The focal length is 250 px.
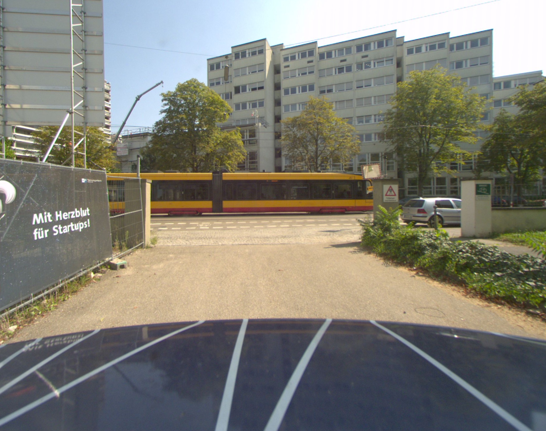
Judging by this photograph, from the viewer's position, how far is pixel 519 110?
51.5 feet

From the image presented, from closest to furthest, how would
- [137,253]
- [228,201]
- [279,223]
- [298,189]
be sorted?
[137,253], [279,223], [228,201], [298,189]

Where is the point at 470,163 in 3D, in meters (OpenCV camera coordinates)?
(29.38, -7.99, 40.18)

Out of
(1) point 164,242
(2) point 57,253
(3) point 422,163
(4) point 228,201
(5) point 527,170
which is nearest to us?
(2) point 57,253

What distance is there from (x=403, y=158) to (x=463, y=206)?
28.4 m

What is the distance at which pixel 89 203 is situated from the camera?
4203 millimetres

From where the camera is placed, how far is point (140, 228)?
6.45m

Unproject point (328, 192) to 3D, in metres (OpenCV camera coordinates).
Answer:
(4.19, -1.87, 19.76)

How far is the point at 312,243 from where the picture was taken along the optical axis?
332 inches

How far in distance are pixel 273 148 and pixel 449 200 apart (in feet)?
101

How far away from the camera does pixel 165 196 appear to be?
19.8m

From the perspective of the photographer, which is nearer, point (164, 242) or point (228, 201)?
point (164, 242)

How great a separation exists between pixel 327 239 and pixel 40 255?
7.93m

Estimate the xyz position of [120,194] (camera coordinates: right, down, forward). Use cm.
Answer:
(-407, -56, 615)

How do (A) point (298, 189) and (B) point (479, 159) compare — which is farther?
(B) point (479, 159)

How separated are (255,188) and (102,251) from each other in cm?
1456

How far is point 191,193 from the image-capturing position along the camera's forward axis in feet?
66.4

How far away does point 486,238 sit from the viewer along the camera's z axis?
8521mm

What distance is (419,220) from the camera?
1237 cm

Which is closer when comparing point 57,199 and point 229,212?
point 57,199

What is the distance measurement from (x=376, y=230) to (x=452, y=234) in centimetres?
512

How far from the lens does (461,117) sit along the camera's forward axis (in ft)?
91.9

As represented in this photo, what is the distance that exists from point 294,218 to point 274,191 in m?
3.24
